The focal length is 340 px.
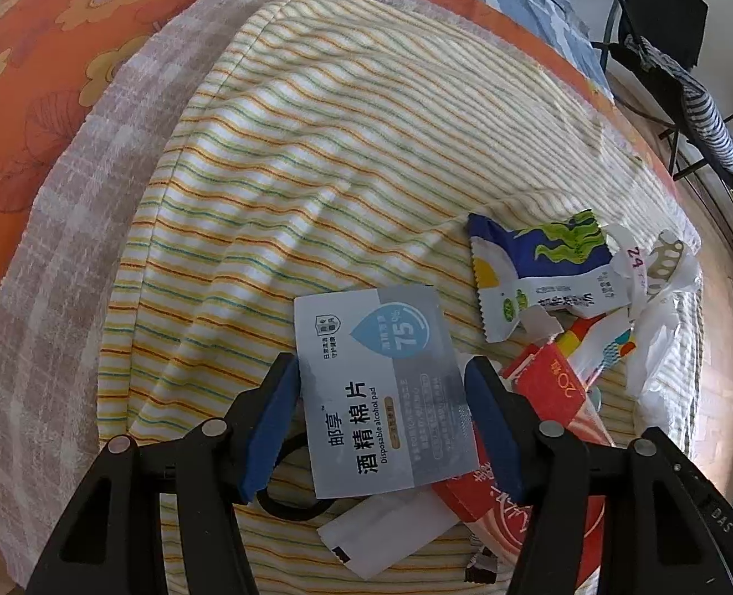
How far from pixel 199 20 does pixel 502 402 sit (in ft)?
0.875

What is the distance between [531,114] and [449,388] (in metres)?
0.220

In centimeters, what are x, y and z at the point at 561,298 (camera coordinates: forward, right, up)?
(15.4, 9.9, -0.2)

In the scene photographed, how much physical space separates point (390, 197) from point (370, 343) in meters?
0.073

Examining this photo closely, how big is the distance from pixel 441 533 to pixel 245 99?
228 millimetres

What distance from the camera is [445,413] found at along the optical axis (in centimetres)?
11.7

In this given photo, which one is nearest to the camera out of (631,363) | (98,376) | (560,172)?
(98,376)

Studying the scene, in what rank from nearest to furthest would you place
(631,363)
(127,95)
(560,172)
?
(127,95) → (631,363) → (560,172)

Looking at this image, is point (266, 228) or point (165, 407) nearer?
point (165, 407)

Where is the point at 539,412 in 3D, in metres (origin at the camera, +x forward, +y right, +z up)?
(0.122, 0.070, -0.049)

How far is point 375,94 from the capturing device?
168 mm

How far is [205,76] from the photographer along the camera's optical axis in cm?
14.3

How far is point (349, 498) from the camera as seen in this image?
12.7cm

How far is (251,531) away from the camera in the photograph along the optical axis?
0.112 metres

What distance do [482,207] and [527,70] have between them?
17.0 cm

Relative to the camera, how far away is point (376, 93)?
0.552 feet

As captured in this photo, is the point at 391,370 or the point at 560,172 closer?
the point at 391,370

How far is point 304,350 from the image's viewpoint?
12.6cm

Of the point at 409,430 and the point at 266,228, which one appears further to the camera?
the point at 266,228

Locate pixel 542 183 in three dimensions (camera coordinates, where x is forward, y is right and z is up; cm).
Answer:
(20.0, 11.9, 7.6)

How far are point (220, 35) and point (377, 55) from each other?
0.101m

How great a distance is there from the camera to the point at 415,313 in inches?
5.33

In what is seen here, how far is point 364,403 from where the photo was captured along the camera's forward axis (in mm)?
116
